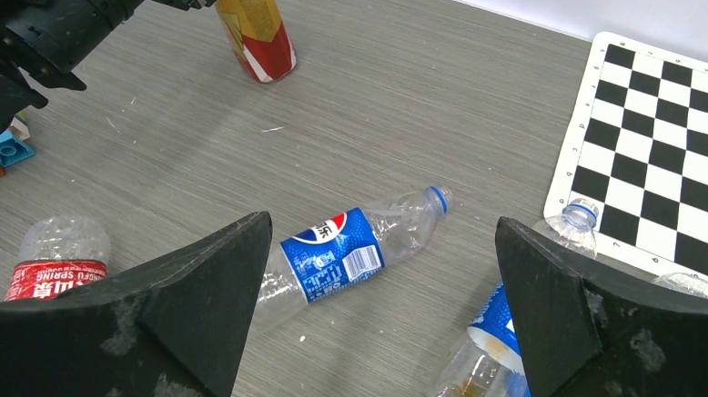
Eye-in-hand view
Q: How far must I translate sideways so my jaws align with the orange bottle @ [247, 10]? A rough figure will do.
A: 15 cm to the left
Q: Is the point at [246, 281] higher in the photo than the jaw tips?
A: no
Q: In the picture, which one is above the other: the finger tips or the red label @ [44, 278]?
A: the finger tips
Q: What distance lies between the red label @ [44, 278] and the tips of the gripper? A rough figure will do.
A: 33 cm
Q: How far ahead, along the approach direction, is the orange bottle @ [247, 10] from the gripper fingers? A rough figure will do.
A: 32 cm
